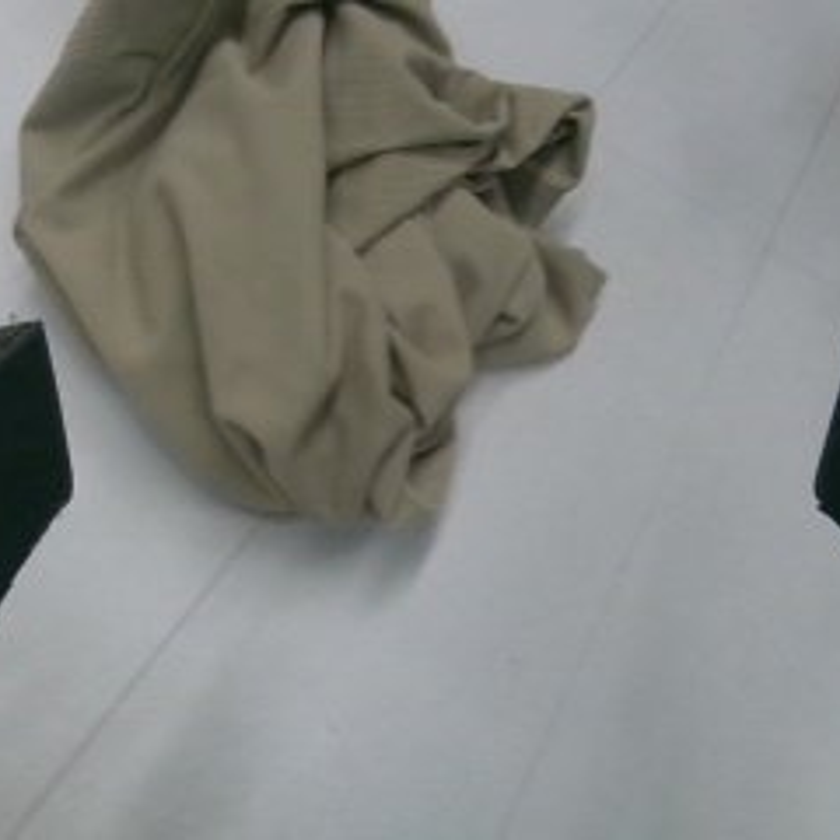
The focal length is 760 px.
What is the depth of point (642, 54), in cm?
34.7
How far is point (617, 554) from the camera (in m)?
0.22
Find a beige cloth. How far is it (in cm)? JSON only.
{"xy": [295, 183], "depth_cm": 17.9}
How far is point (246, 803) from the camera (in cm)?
17.2
